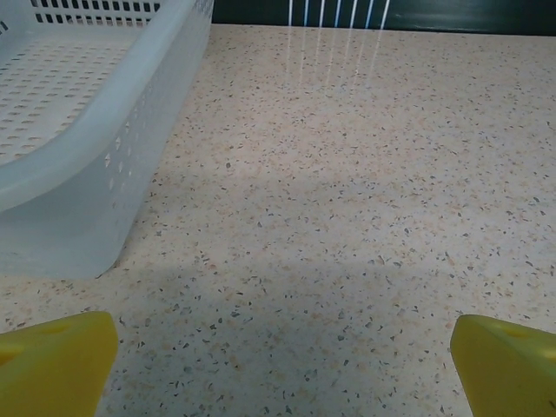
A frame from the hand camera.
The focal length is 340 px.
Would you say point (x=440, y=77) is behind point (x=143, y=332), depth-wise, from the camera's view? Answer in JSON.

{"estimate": true}

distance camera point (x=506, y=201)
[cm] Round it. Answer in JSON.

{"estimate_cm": 22}

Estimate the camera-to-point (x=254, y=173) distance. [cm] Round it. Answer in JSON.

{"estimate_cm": 23}

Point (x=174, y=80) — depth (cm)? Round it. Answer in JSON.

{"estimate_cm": 22}

